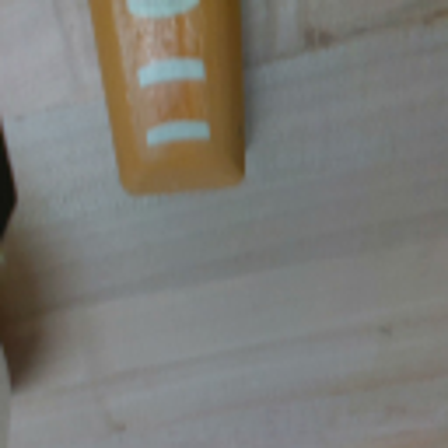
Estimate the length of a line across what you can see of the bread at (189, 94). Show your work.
Real size ≈ 4.4 cm
Endpoints: (107, 98), (244, 92)
Size in pixels = √((244 − 107)² + (98 − 92)²) = 137 px
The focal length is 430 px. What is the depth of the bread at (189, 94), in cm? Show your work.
Distance from the camera = focal length × real size ÷ size in pixels = 430 × 4.4 ÷ 137 = 13.8 cm
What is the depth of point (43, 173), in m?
0.175
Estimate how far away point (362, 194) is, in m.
0.181
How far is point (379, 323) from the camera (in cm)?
21.2
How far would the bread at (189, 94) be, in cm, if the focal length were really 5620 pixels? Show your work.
Distance from the camera = focal length × real size ÷ size in pixels = 5620 × 4.4 ÷ 137 = 180.5 cm
